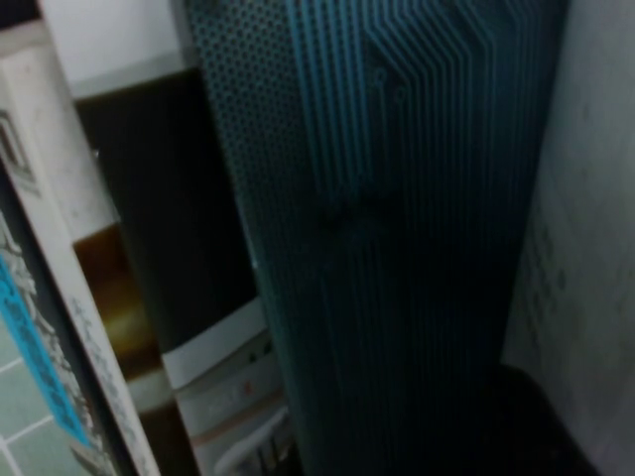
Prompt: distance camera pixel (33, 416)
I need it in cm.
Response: Roughly 27.1 cm.

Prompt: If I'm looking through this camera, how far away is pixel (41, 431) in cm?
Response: Roughly 26.6 cm.

